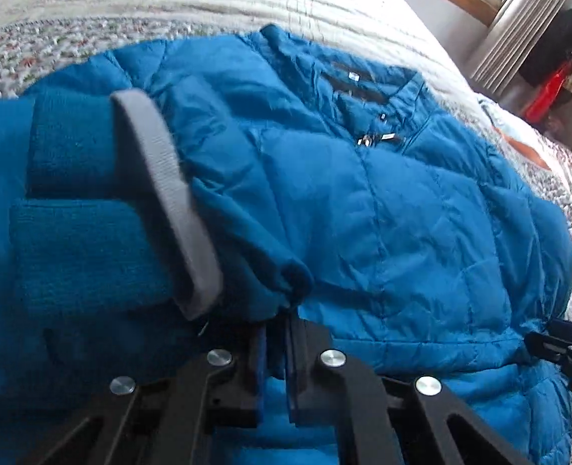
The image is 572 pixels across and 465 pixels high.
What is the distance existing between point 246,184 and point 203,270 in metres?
0.031

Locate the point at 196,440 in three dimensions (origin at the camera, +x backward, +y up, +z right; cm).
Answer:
(-4.8, -4.0, -1.7)

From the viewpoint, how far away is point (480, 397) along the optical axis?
0.470 ft

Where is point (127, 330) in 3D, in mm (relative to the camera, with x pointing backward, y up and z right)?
(-92, -34, -54)

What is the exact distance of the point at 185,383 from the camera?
0.207 ft

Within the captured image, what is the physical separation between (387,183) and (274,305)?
0.120m

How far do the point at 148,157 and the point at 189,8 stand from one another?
0.320 metres

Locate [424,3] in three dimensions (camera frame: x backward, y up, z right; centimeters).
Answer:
(-118.8, 120.7, 75.3)

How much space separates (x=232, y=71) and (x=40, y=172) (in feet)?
0.535

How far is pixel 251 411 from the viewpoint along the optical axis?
62mm

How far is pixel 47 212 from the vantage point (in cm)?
6.2

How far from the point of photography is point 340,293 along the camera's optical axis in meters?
0.145

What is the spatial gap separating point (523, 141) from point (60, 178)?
1526 millimetres

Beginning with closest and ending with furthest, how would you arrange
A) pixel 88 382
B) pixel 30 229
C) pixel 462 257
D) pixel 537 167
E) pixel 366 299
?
pixel 30 229, pixel 88 382, pixel 366 299, pixel 462 257, pixel 537 167

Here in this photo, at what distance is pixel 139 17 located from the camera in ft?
0.812

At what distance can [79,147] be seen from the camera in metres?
0.072

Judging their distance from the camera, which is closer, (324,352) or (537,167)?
(324,352)

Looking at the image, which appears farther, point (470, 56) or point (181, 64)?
point (470, 56)

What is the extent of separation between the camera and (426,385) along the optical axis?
0.064m

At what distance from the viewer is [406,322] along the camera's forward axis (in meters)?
0.146

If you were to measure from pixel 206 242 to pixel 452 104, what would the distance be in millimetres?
373

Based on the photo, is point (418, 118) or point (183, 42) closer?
point (183, 42)

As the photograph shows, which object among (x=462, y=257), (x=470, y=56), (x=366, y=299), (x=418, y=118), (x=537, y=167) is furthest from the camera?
(x=470, y=56)
